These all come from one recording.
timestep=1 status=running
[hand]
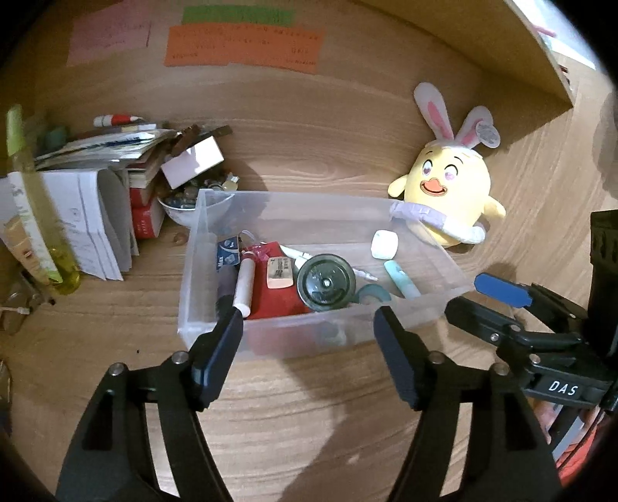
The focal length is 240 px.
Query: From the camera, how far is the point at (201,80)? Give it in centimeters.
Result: 22.8 cm.
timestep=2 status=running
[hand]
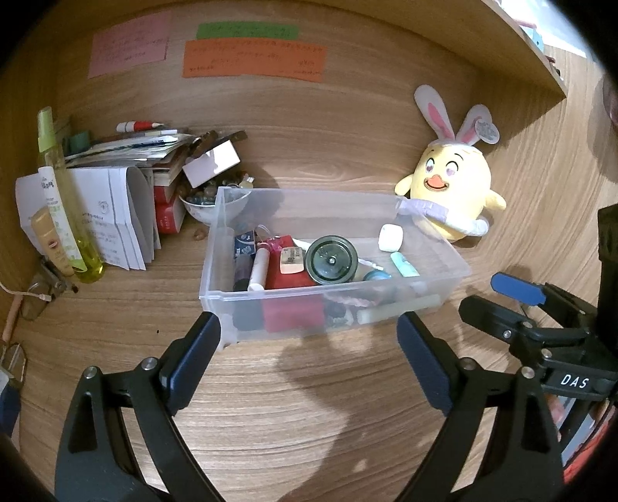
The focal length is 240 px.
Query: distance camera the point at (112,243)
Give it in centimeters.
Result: 21.1 cm.
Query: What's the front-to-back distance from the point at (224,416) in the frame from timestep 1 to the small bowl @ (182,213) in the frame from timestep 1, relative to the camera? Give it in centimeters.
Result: 10.2 cm.
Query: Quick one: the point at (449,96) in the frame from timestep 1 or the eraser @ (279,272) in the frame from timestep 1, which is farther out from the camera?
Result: The point at (449,96) in the frame from timestep 1.
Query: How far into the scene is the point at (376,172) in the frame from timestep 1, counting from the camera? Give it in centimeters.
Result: 40.2 cm.
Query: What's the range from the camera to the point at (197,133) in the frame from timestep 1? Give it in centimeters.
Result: 23.6 cm.
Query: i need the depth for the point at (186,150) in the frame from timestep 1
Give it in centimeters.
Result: 22.8 cm.
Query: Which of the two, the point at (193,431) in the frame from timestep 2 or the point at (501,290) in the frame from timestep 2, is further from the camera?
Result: The point at (501,290) in the frame from timestep 2.
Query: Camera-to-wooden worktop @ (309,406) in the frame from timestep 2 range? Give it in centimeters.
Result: 16.3 cm.
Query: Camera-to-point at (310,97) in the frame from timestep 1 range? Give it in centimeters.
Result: 28.8 cm.
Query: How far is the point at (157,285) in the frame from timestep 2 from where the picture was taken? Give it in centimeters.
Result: 23.1 cm.
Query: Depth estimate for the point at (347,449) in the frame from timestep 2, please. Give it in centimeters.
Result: 13.5 cm.
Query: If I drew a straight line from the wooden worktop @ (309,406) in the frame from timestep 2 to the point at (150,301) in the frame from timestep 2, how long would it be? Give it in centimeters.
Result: 19.3 cm.
